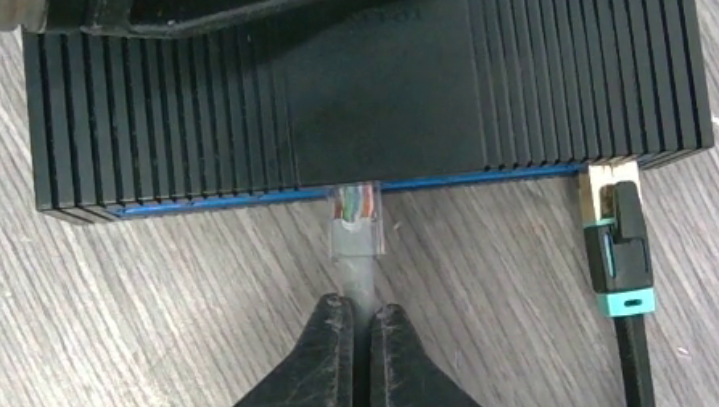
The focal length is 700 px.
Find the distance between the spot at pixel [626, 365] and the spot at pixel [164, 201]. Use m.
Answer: 0.109 metres
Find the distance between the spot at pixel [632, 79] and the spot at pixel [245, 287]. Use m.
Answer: 0.096 metres
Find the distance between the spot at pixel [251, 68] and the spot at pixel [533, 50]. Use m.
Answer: 0.057 metres
